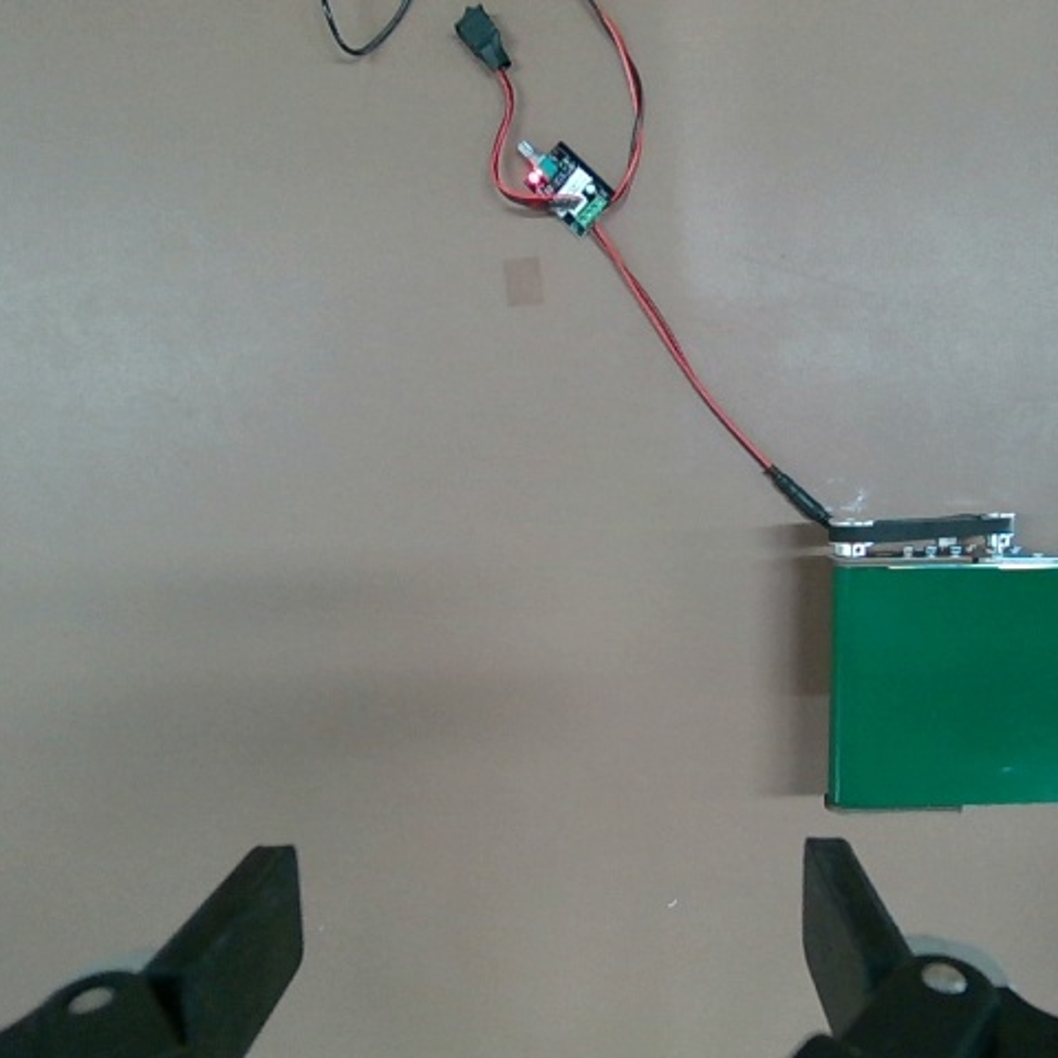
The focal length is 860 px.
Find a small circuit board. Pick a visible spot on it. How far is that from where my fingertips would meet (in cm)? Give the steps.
Where the fingertips would meet: pixel (557, 861), depth ≈ 16.4 cm
Small circuit board: pixel (556, 175), depth ≈ 52.9 cm
Ahead = object depth − fingertip depth = 52.9 − 16.4 = 36.5 cm
Right of the fingertips ≈ -2.3 cm
Down from the fingertips ≈ -28.8 cm
Distance = √(ahead² + right² + down²) = √(36.5² + (-2.3)² + (-28.8)²) = 46.6 cm
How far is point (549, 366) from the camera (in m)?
0.553
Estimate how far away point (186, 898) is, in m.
0.604
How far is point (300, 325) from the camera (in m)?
0.550
